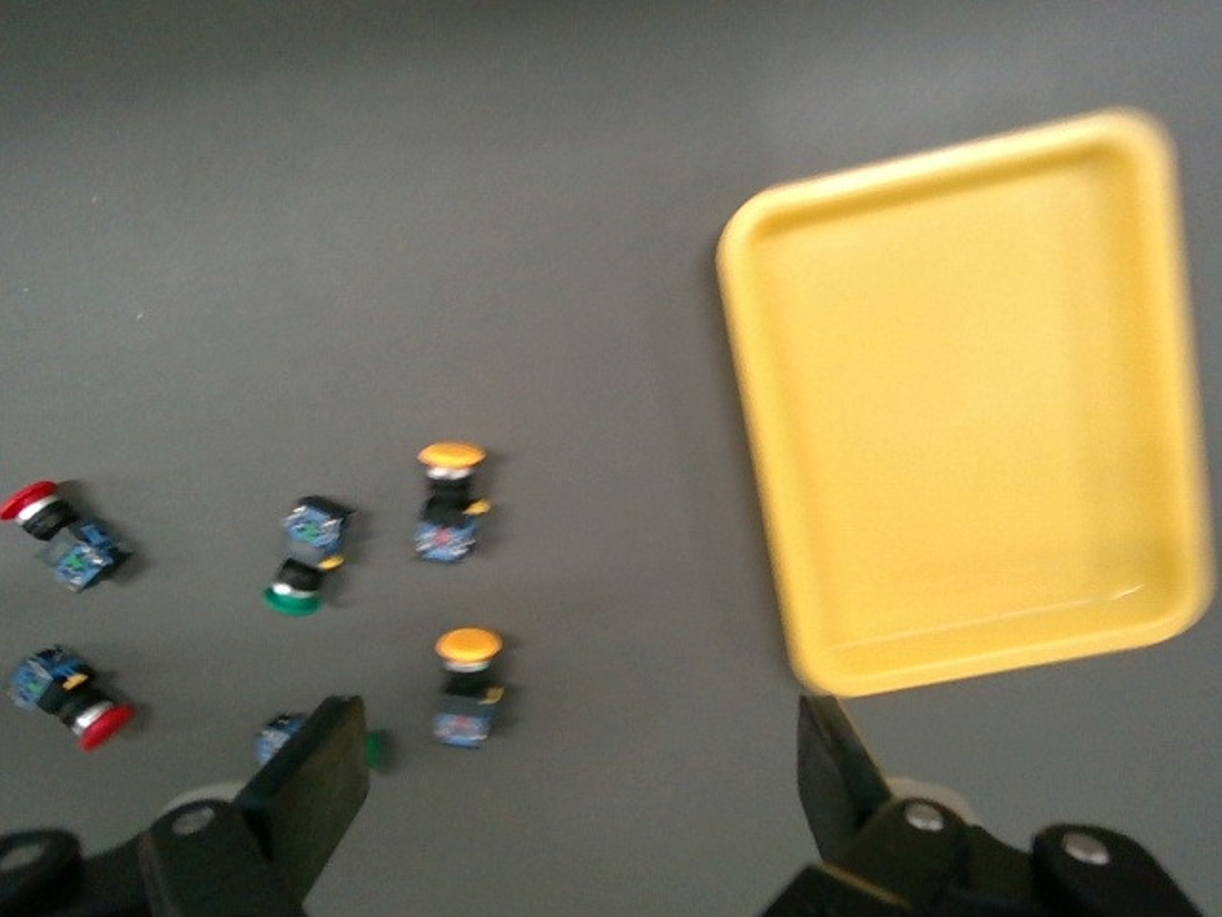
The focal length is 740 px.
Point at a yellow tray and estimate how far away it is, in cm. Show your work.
Location: (974, 402)
Edge pixels: (934, 151), (1026, 668)
Size in pixels = sqrt((1026 - 934)^2 + (668 - 151)^2) = 525 px
Real size ≈ 34.1 cm
Distance from the camera = focal length * real size / size in pixels = 740 * 34.1 / 525 = 48.1 cm
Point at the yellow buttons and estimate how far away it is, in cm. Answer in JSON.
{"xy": [453, 503], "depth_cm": 49.6}
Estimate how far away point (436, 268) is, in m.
0.495
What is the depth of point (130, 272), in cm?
50.9
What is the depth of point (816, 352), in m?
0.486
